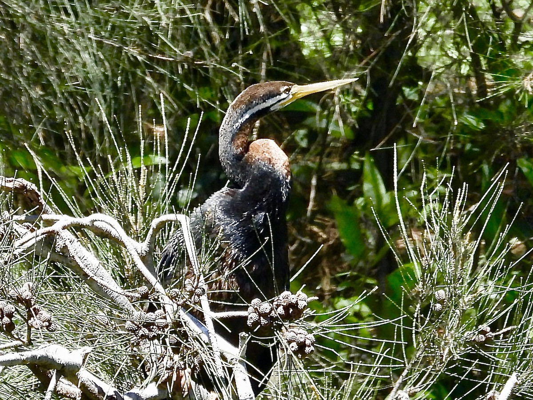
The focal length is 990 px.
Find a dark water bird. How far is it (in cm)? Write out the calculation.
Location: (246, 219)
Opposite edges: (255, 392), (265, 83)
Span in the image = sqrt((265 - 255)**2 + (392 - 83)**2) = 309 px
Physical span ~ 40.0 cm
Depth = focal length * physical span / span in the image = 990 * 40.0 / 309 = 128.2 cm
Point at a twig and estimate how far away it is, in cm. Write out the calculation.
Location: (201, 284)
Opposite edges: (182, 215), (222, 378)
Span in the image = sqrt((222 - 182)**2 + (378 - 215)**2) = 168 px
Physical span ~ 16.7 cm
Depth = focal length * physical span / span in the image = 990 * 16.7 / 168 = 98.4 cm
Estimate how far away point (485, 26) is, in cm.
145.6
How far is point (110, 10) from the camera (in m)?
1.426
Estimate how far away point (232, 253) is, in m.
1.244
